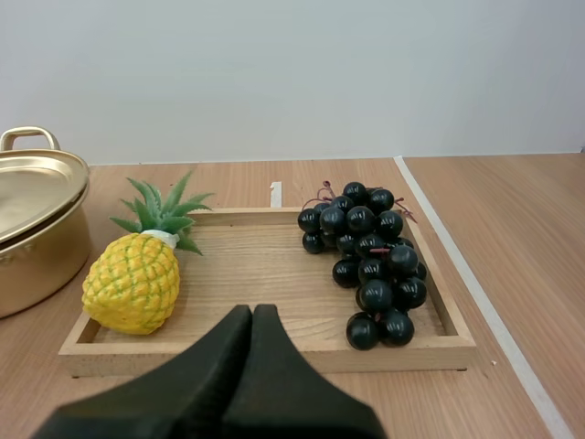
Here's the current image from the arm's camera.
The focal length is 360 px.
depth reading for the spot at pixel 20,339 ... 10.1 in
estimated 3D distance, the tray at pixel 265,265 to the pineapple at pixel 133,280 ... 4.4 in
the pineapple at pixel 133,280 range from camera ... 8.5 in
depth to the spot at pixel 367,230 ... 10.2 in
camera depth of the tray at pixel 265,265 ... 11.9 in
